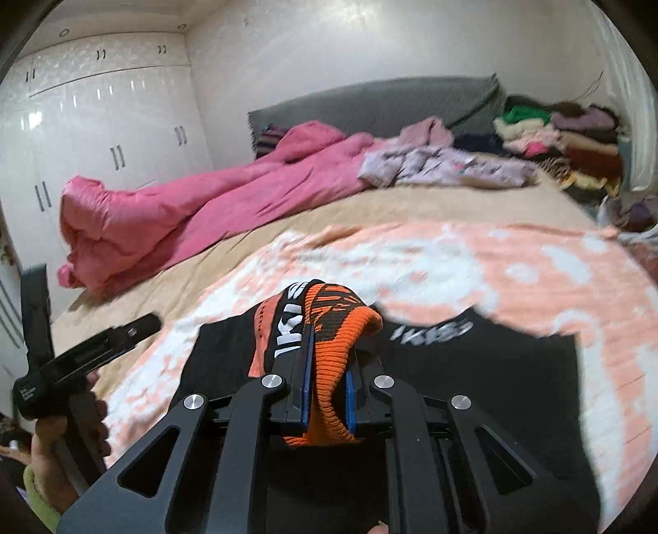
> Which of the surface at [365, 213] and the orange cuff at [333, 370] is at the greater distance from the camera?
Probably the surface at [365, 213].
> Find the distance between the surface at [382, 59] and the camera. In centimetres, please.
It's roughly 149.2 cm from the lens.
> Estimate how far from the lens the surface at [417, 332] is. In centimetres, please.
Around 27.9 cm.
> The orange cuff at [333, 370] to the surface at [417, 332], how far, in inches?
Approximately 8.6 in.
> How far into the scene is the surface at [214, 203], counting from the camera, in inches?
About 32.9 in.
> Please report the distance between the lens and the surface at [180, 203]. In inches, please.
The depth is 28.6 in.
